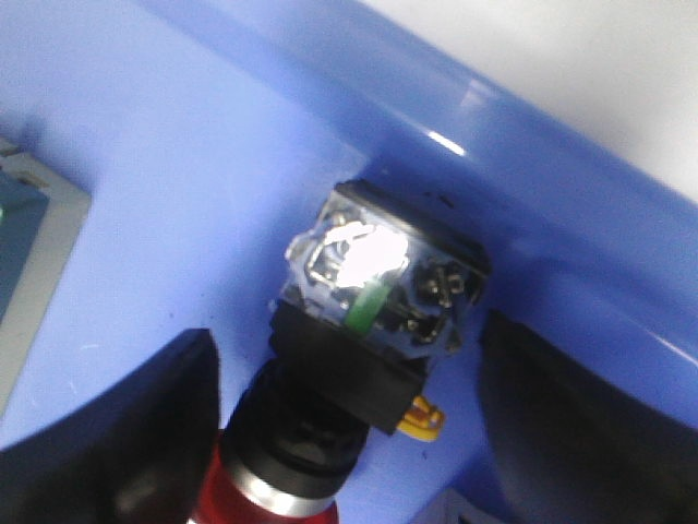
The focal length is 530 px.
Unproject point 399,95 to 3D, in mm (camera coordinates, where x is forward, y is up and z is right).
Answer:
(94, 25, 9)

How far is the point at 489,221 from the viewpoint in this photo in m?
0.118

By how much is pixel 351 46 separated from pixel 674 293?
0.071 meters

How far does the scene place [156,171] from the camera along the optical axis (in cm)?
13.8

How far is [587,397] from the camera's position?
80 mm

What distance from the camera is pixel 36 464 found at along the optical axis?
0.210 feet

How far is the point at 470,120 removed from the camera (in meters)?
0.092

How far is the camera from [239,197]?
5.25 inches

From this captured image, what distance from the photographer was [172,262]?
14.2cm

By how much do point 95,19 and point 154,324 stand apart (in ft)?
0.262

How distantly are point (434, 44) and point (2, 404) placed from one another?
0.157m

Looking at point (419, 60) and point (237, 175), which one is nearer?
point (419, 60)

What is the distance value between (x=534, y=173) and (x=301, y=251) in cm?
4.4

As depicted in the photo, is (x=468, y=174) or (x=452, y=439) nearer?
(x=468, y=174)

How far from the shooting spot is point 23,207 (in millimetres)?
122

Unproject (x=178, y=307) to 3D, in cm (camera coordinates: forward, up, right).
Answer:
(14.4, -1.9, -4.6)

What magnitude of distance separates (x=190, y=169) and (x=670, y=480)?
0.116 m

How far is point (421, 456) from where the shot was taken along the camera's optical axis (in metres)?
0.136

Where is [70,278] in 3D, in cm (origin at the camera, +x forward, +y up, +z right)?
(15.0, -1.1, -7.8)

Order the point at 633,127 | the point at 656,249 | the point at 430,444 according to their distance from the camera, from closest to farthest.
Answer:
1. the point at 656,249
2. the point at 633,127
3. the point at 430,444

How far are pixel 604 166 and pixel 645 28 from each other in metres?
0.043

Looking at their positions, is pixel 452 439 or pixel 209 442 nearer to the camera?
pixel 209 442

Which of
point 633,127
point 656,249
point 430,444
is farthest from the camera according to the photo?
point 430,444
